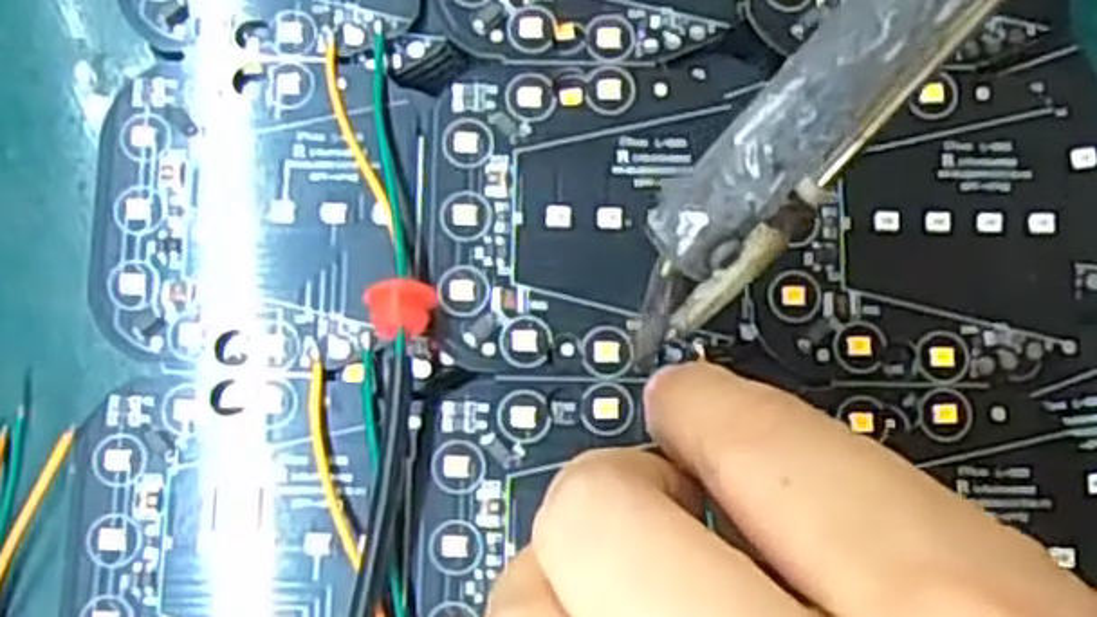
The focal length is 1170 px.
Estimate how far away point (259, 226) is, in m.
0.194
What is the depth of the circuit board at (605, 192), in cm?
19.5
